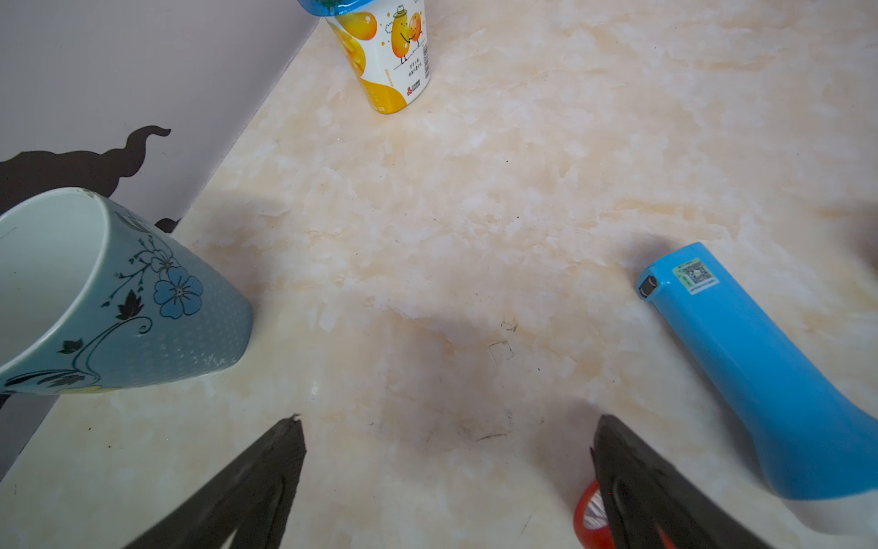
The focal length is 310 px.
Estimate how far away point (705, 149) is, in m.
0.216
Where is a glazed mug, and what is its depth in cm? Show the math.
Position in the image: (120, 313)
Endpoints: (125, 209), (125, 387)
Span in pixels = 387 - 209 = 178 px
Physical span ≈ 7.9 cm
Distance = focal length · physical span / span in pixels = 310 · 7.9 / 178 = 13.8 cm
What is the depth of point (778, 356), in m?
0.138
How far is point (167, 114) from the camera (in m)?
0.302
